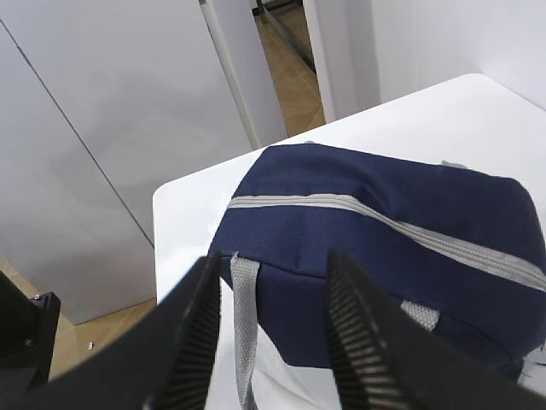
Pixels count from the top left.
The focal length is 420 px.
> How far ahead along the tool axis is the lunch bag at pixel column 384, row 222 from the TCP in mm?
In the gripper's forward direction, the gap from the tips to the lunch bag at pixel column 384, row 222 measures 132 millimeters.
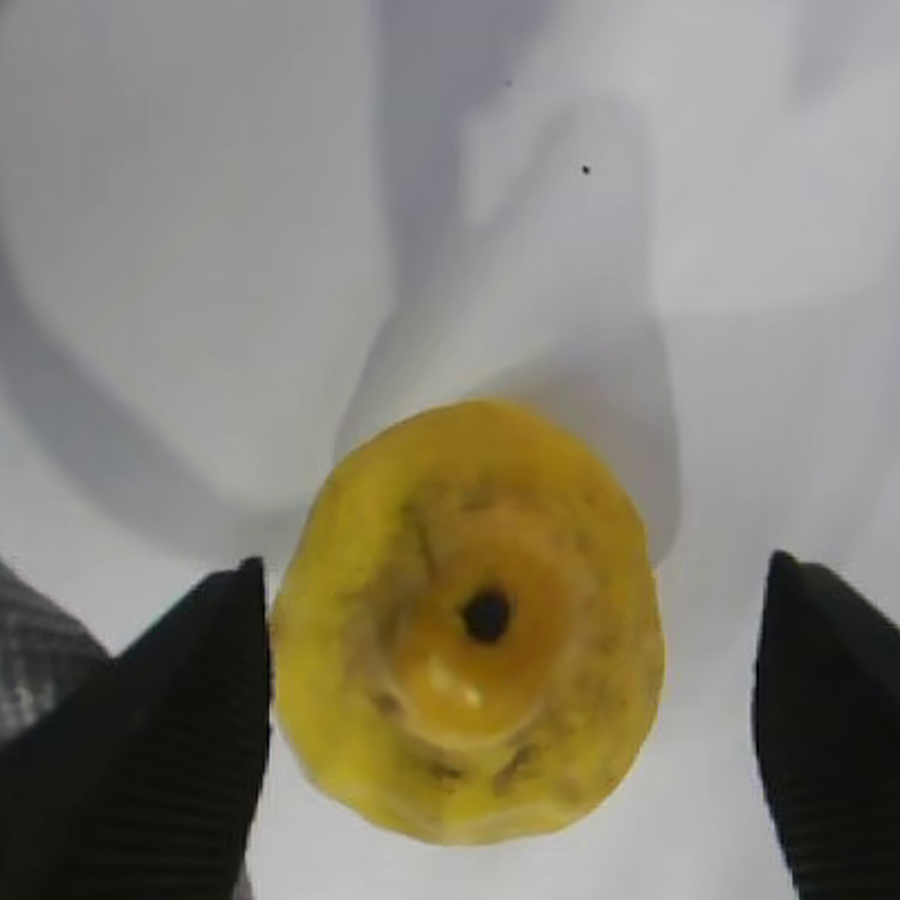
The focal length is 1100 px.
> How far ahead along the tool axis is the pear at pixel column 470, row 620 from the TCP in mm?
In the gripper's forward direction, the gap from the tips to the pear at pixel column 470, row 620 measures 20 millimeters.
